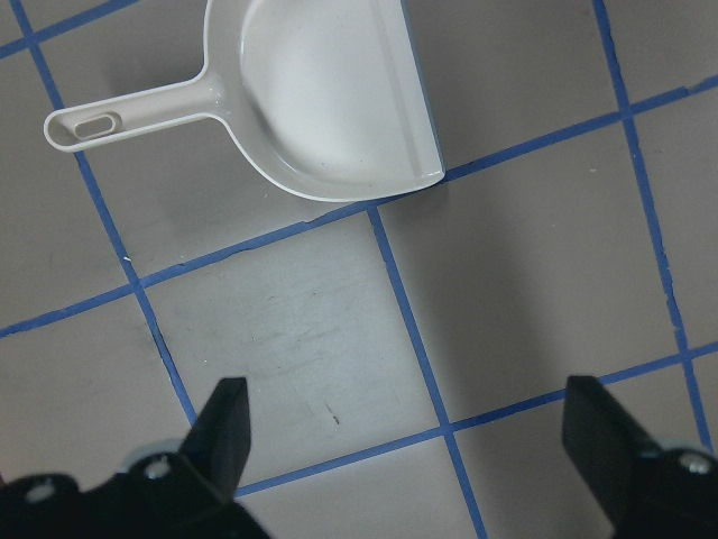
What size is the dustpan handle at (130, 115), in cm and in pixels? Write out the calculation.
Real span ≈ 15.9 cm
Opposite edges: (46, 136), (220, 93)
Span in pixels = sqrt((220 - 46)^2 + (136 - 93)^2) = 179 px
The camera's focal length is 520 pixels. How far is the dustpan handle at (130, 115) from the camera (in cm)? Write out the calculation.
Depth = focal length * real span / span in pixels = 520 * 15.9 / 179 = 46.2 cm
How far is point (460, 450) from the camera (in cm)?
50.6
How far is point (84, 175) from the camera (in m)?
0.50
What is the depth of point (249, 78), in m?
0.47
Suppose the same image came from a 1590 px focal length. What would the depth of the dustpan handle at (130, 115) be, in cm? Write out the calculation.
Depth = focal length * real span / span in pixels = 1590 * 15.9 / 179 = 141.2 cm
